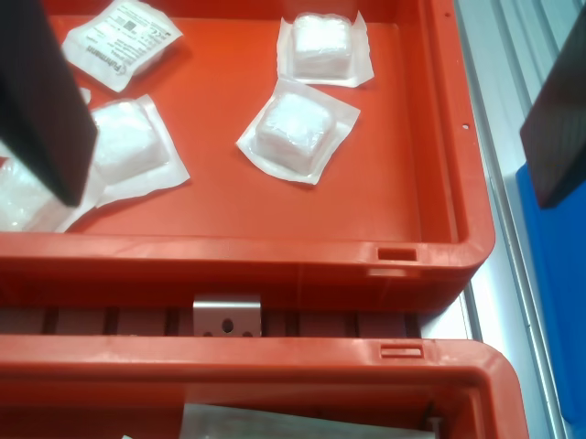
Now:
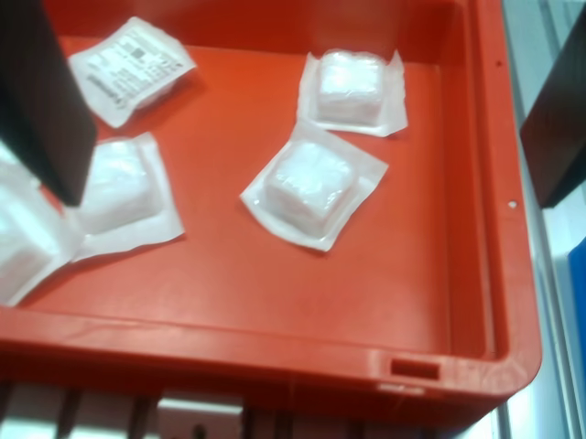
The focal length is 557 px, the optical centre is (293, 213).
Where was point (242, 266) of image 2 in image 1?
[243, 202]
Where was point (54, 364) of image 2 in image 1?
[101, 281]
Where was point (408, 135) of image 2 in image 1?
[375, 85]
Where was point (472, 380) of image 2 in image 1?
[442, 258]
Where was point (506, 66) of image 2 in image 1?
[454, 16]
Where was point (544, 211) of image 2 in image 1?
[494, 143]
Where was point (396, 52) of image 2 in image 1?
[358, 13]
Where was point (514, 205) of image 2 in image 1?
[466, 127]
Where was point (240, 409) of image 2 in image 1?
[258, 304]
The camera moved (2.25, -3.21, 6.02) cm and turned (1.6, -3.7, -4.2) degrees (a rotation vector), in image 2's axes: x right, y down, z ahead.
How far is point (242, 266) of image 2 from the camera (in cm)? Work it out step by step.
In image 1: (243, 202)
Lens distortion: small
With the camera's turn undone = (243, 202) rotated by (-1.6, 3.7, 4.2) degrees = (279, 215)
Parallax in y = 215 − 266 = -51 px
Pixels from centre = 215 − 213 = 2 px
Depth = (focal length × move down − pixels from centre × move ahead) ÷ parallax = (557 × (-3.21) − 2 × 6.02) ÷ (-51) = (-1787.97 − 12.04) ÷ (-51) = -1800.01 ÷ (-51) = 35.3 cm
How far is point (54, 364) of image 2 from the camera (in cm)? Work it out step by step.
In image 1: (101, 281)
Lens distortion: small
With the camera's turn undone = (101, 281) rotated by (-1.6, 3.7, 4.2) degrees = (135, 283)
Parallax in x = 135 − 54 = 81 px
Pixels from centre = 135 − 293 = -158 px
Depth = (focal length × move right − pixels from centre × move ahead) ÷ parallax = (557 × 2.25 − (-158) × 6.02) ÷ 81 = (1253.25 − (-951.16)) ÷ 81 = 2204.41 ÷ 81 = 27.2 cm
